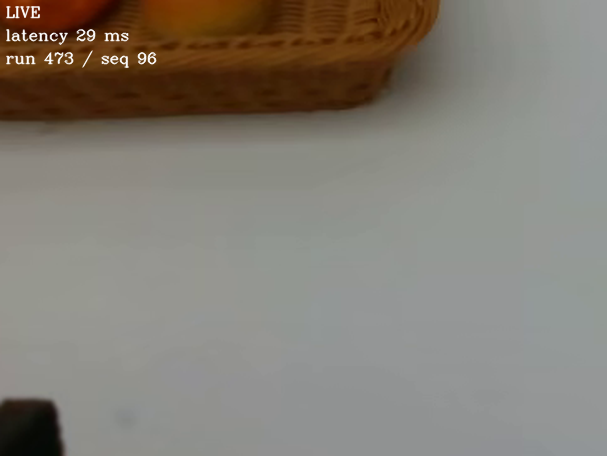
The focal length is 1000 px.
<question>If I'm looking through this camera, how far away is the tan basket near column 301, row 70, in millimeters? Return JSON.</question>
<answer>{"estimate_mm": 482}</answer>
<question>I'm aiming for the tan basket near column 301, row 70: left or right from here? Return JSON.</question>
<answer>{"estimate": "left"}</answer>
